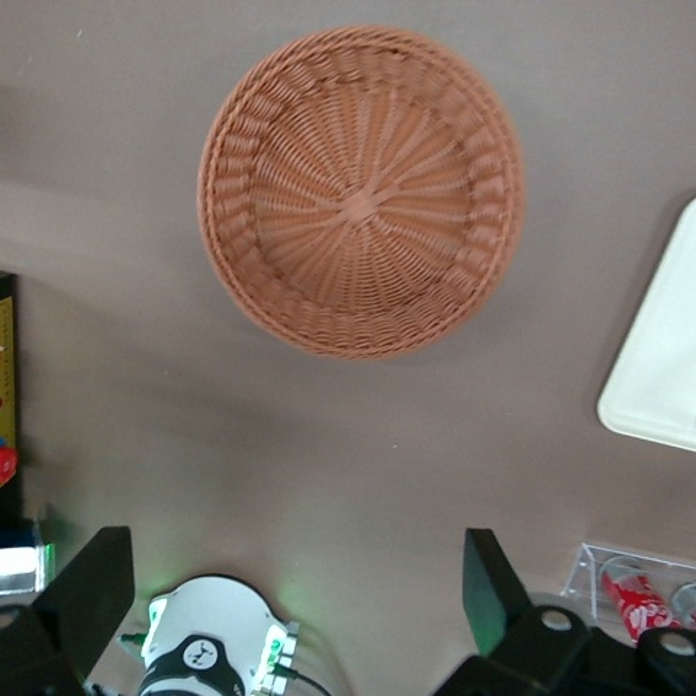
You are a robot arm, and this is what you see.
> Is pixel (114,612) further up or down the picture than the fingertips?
Down
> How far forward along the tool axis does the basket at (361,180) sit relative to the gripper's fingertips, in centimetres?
41.0 centimetres
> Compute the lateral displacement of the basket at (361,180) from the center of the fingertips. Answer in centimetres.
Right 3.1 centimetres
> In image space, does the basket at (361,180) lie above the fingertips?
Yes
